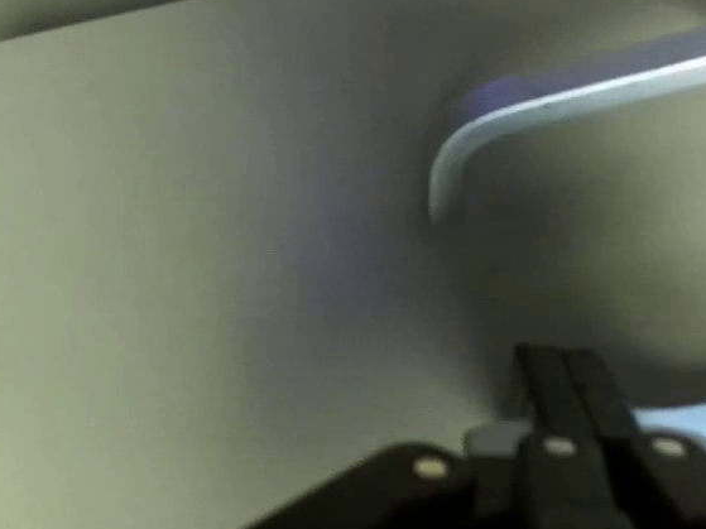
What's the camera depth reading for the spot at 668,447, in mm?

It's about 125 mm away.

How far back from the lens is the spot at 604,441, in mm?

I'd say 132 mm.

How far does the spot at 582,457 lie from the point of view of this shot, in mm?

I'd say 123 mm.

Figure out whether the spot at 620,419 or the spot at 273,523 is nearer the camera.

The spot at 273,523 is closer to the camera.

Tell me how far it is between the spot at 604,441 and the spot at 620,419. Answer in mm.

Roughly 6 mm.

